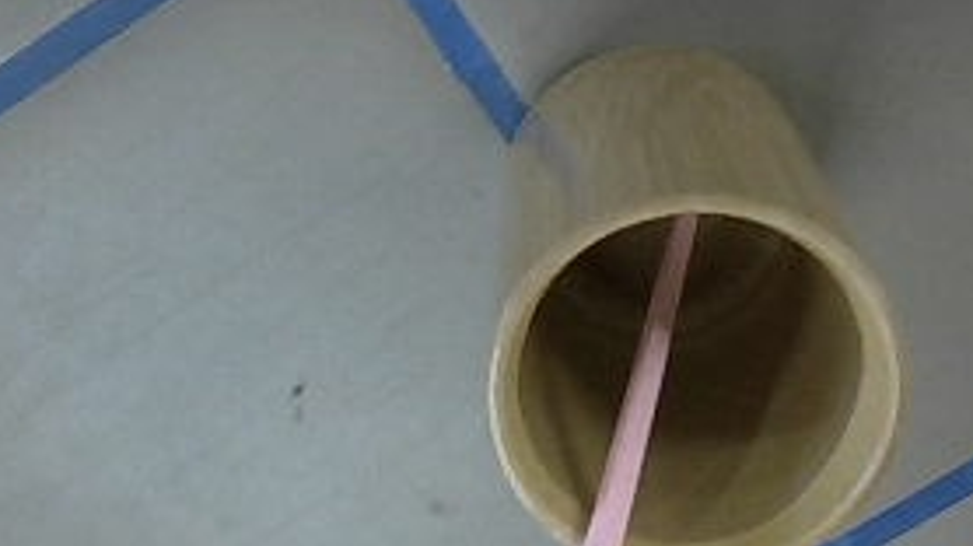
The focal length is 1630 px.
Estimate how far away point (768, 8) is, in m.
0.414
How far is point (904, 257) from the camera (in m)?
0.440
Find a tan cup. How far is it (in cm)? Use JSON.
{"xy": [778, 418], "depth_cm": 36.2}
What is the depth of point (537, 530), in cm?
46.6
